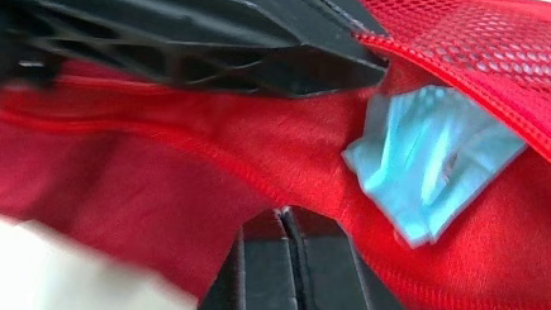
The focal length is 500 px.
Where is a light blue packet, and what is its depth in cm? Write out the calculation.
Location: (431, 153)
Edge pixels: (371, 101), (473, 199)
Apparent size = sqrt((473 - 371)^2 + (199 - 101)^2) = 141 px
Real size ≈ 3.6 cm
Distance from the camera = focal length * real size / apparent size = 500 * 3.6 / 141 = 12.8 cm
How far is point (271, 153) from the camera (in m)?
0.135
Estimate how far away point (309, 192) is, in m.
0.129
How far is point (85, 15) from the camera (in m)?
0.100
